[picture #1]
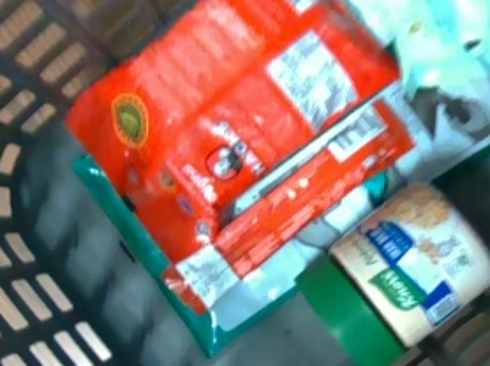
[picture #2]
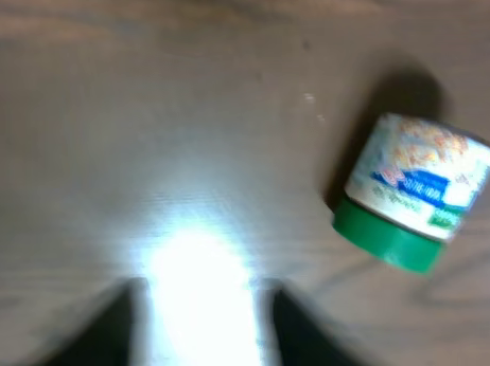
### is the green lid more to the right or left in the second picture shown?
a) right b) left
a) right

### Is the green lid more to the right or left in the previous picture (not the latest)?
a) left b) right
b) right

